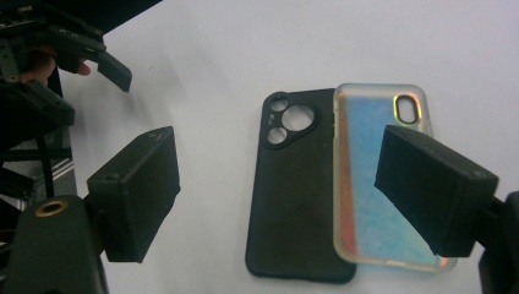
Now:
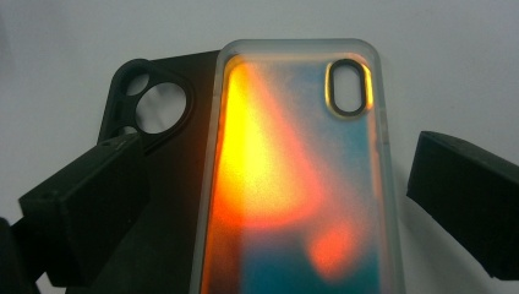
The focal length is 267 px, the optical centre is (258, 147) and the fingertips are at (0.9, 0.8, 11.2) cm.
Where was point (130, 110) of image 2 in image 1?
[277, 118]
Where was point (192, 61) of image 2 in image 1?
[316, 93]
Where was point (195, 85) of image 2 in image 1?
[318, 106]
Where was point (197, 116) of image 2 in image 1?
[321, 122]
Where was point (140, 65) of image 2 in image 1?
[281, 95]
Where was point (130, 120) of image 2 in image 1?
[278, 124]
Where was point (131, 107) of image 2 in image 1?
[278, 117]
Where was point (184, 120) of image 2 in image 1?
[314, 124]
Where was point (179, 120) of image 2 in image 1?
[311, 124]
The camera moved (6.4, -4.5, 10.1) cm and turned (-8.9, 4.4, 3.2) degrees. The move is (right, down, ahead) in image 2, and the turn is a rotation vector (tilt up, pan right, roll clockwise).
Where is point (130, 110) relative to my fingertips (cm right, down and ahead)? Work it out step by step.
Same point in image 1: (277, 118)
Lens distortion: small
With the camera's turn undone = (277, 118) rotated by (8.9, -4.4, -3.2) degrees = (254, 75)
Shift in x = 254 − 130 = 124 px
Pixels from centre = 254 − 258 = -4 px
Depth = (focal length × move right − pixels from centre × move ahead) / shift = (267 × 6.4 − (-4) × 10.1) / 124 = (1708.8 − (-40.4)) / 124 = 1749.2 / 124 = 14.1 cm
Right of the camera = (x − centre x) × depth / focal length = (130 − 258) × 14.1 / 267 = -6.8 cm
Down from the camera = (y − centre y) × depth / focal length = (110 − 147) × 14.1 / 267 = -2.0 cm
From the fingertips = (right, down, depth) − fingertips = (-6.8, -2.0, 14.1) − (0.9, 0.8, 11.2) = (-7.7, -2.8, 2.9) cm
If I closed now, would that point be between the fingertips? no
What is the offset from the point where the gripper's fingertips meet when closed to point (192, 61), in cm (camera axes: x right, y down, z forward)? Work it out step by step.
Same point in image 1: (316, 93)
Lens distortion: small
With the camera's turn undone = (316, 93) rotated by (8.9, -4.4, -3.2) degrees = (293, 46)
Shift in x = 293 − 192 = 101 px
Pixels from centre = 293 − 258 = 35 px
Depth = (focal length × move right − pixels from centre × move ahead) / shift = (267 × 6.4 − 35 × 10.1) / 101 = (1708.8 − 353.5) / 101 = 1355.3 / 101 = 13.4 cm
Right of the camera = (x − centre x) × depth / focal length = (192 − 258) × 13.4 / 267 = -3.3 cm
Down from the camera = (y − centre y) × depth / focal length = (61 − 147) × 13.4 / 267 = -4.3 cm
From the fingertips = (right, down, depth) − fingertips = (-3.3, -4.3, 13.4) − (0.9, 0.8, 11.2) = (-4.2, -5.1, 2.2) cm
If I closed now, would that point be between the fingertips? no
